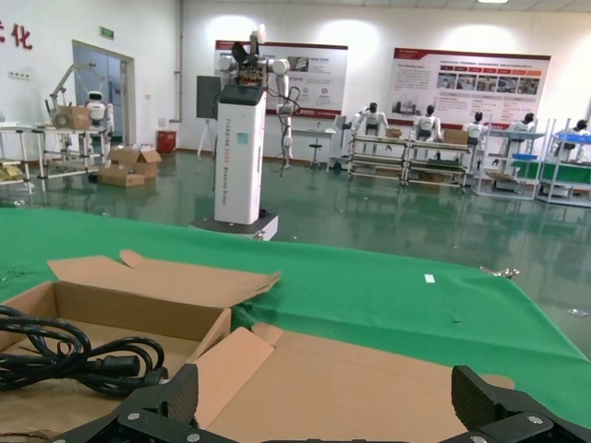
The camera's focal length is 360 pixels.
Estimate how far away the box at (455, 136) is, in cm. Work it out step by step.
Real size ≈ 35.4 cm
Edge pixels: (443, 135), (467, 138)
Size in the image = √((467 − 443)² + (138 − 135)²) = 24 px
Distance from the camera = focal length × real size ÷ size in the image = 360 × 35.4 ÷ 24 = 531.0 cm
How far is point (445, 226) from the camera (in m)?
3.865
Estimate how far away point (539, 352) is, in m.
0.478
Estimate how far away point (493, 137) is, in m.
5.558
